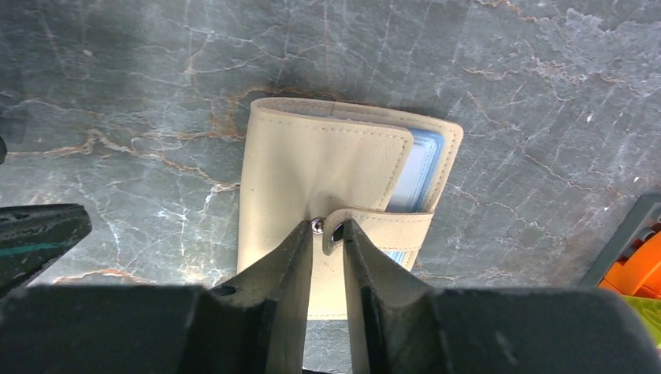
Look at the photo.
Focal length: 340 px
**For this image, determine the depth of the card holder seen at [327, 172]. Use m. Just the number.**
0.138

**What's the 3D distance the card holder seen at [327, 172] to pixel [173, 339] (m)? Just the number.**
0.109

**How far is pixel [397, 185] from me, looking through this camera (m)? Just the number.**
0.150

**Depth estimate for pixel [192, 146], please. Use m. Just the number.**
0.134

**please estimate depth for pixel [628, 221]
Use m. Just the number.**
0.228

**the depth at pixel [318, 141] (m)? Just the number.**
0.131

